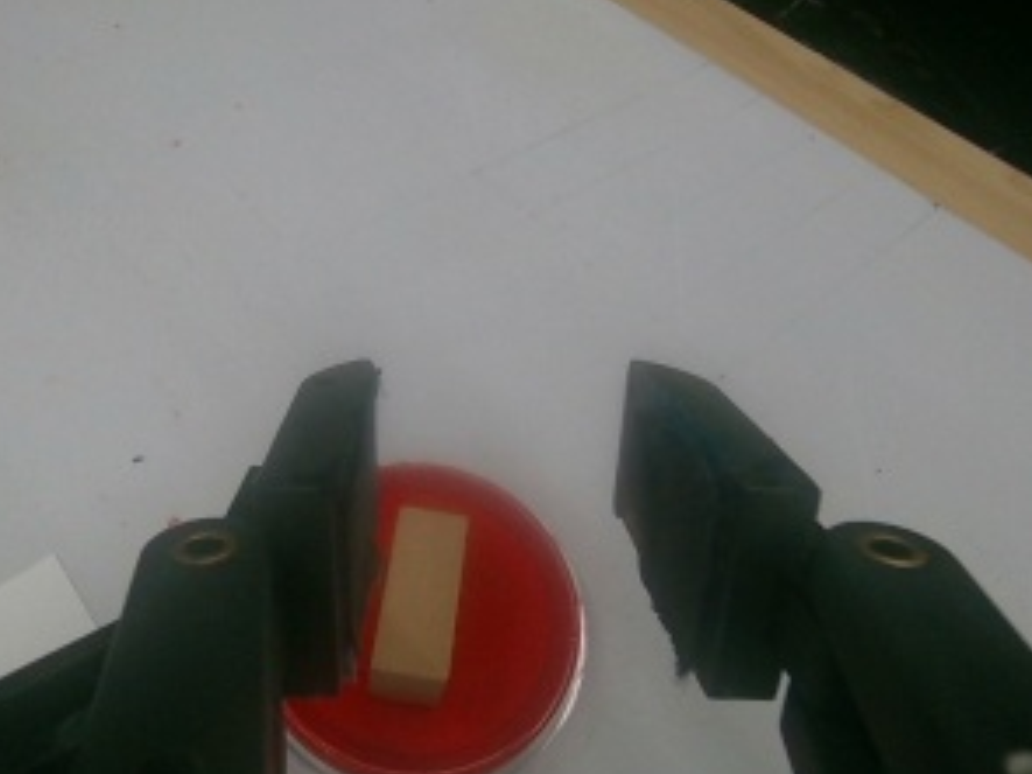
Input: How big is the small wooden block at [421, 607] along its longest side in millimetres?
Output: 38 mm
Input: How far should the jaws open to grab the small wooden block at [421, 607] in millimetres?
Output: 14 mm
